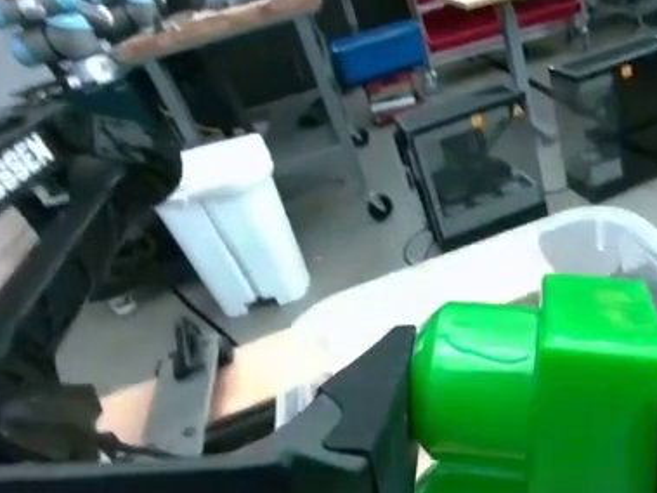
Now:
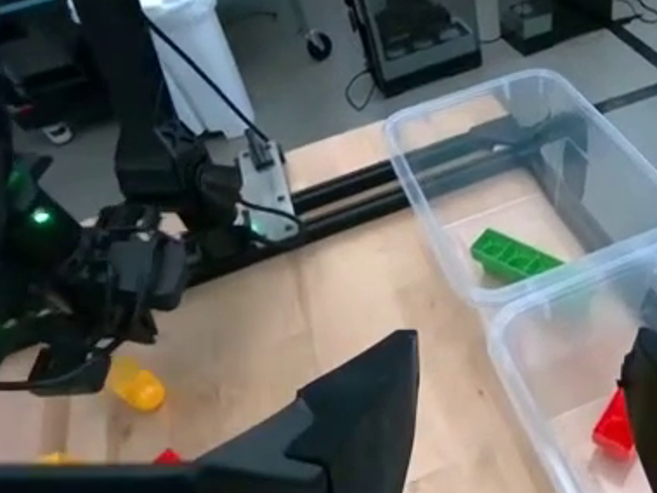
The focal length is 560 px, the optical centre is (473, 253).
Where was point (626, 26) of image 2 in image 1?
out of view
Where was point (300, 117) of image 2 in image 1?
[355, 280]
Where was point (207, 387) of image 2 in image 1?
out of view
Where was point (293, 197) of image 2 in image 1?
[211, 428]
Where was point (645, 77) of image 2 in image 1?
out of view
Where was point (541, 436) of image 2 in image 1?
out of view
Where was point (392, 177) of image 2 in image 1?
hidden
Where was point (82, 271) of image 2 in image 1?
out of view
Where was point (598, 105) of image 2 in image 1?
out of view
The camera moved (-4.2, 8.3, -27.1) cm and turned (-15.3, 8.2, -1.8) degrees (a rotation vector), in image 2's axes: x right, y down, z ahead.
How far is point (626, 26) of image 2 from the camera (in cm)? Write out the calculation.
In image 1: out of view, so can't triangulate
Estimated depth ≈ 262.0 cm
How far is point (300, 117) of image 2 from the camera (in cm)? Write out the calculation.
In image 1: (355, 280)
Lens distortion: small
Without the rotation = (355, 280) rotated by (15.3, -8.2, 1.8) degrees = (265, 121)
Disparity in x = 265 - 300 = -35 px
Pixels from centre = 265 - 473 = -208 px
Depth = (focal length × move right - pixels from centre × move ahead) / disparity = (560 × (-4.2) - (-208) × (-27.1)) / (-35) = (-2352 - 5636.8) / (-35) = -7988.8 / (-35) = 228.3 cm
